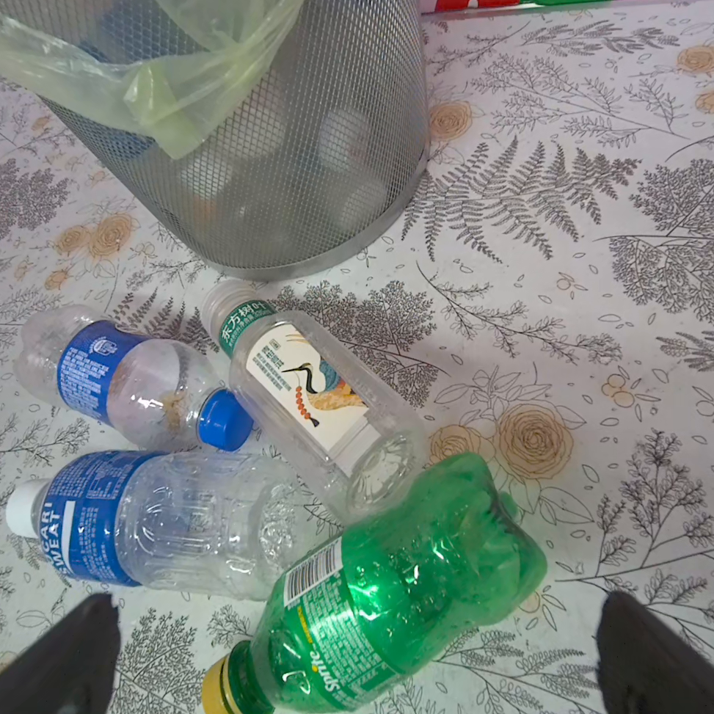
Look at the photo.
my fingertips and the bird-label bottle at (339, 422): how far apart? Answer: 5.0 inches
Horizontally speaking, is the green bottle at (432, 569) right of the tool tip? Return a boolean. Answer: true
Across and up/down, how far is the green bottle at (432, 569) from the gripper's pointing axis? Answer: 1.2 inches right, 2.8 inches down
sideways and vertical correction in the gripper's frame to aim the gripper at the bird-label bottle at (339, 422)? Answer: 0.2 inches left, 1.6 inches down
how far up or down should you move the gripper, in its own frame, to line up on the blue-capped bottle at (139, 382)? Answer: 2.2 inches down
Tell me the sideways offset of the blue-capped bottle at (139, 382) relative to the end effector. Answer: 4.7 inches left
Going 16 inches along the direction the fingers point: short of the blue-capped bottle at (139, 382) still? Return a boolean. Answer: false
